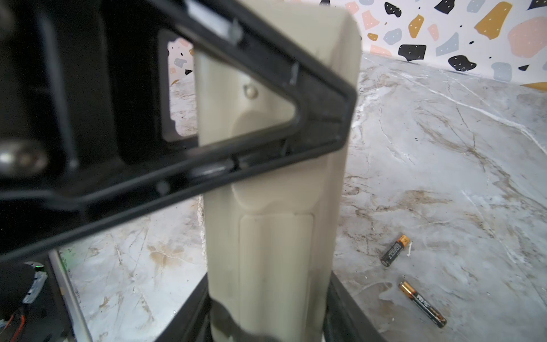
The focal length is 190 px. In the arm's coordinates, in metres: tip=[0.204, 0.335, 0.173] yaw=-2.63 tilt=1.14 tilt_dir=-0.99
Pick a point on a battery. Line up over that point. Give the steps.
Battery: pixel (403, 241)
Where the gripper would land: (267, 279)
Offset right in the image ≈ 0.143 m
Offset up in the image ≈ 0.059 m
Image right, in the arm's axes = (cos(yaw), sin(yaw)) = (cos(-2.63), sin(-2.63)) = (-0.872, -0.490)
Image up, in the arm's axes = (-sin(yaw), cos(yaw)) = (0.490, -0.872)
Move = offset right · image right + offset up · image up = 0.143 · (-0.872, -0.490) + 0.059 · (0.490, -0.872) = (-0.096, -0.122) m
Goal = tip + move = (0.204, 0.335) + (-0.096, -0.122) = (0.108, 0.213) m
Length of the move = √((-0.096)² + (-0.122)²) = 0.155 m
Lined up before the move (within 0.02 m)? 0.155 ≥ 0.02, so no
